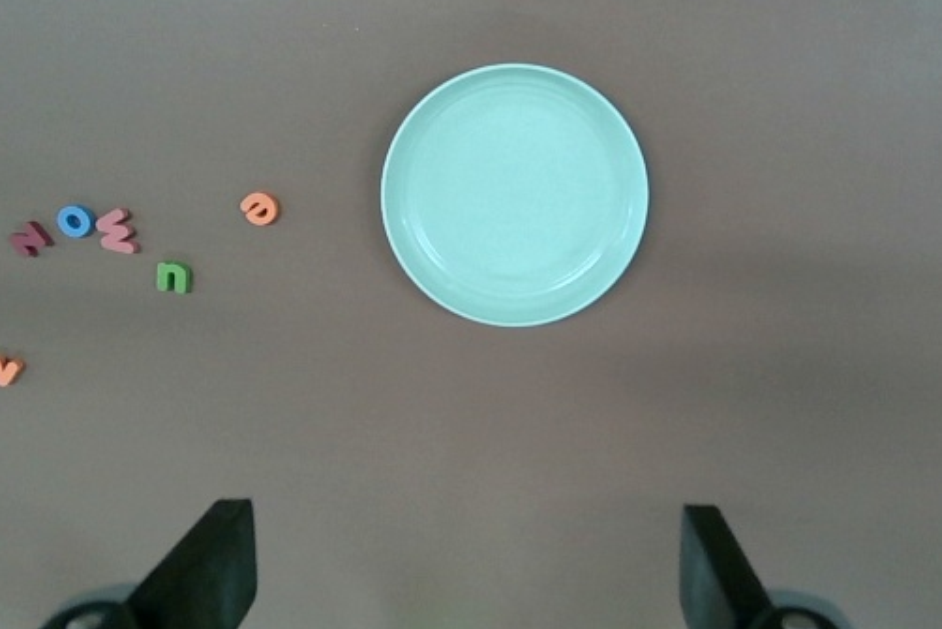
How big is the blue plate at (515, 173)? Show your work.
Actual size: about 19.7 cm
Opposite edges: (381, 195), (646, 195)
Apparent size = 646 - 381 = 265 px
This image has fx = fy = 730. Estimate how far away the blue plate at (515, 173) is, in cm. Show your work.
Distance from the camera = focal length * actual size / apparent size = 730 * 19.7 / 265 = 54.3 cm
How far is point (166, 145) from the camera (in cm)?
55.6
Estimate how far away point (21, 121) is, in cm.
55.1
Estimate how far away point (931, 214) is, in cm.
56.9
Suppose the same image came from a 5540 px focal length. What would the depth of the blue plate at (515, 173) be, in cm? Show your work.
Distance from the camera = focal length * actual size / apparent size = 5540 * 19.7 / 265 = 411.8 cm
